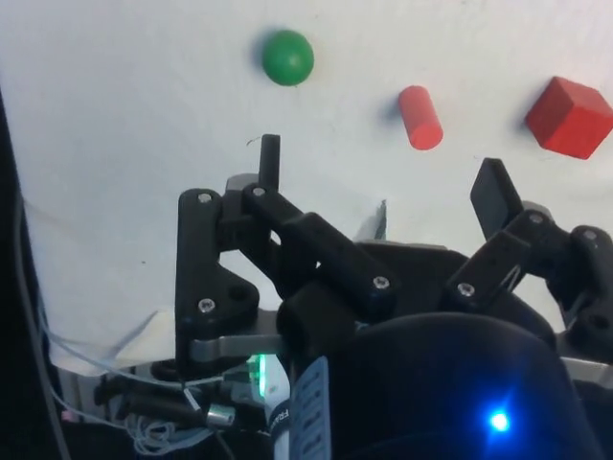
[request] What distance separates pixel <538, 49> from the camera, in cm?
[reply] 51.1
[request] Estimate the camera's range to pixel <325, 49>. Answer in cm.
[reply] 50.2
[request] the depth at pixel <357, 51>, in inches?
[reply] 19.9
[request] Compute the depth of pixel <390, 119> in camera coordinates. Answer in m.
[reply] 0.554
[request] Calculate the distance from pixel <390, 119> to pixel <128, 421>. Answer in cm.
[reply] 60.3
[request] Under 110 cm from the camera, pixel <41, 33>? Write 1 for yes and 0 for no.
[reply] 1
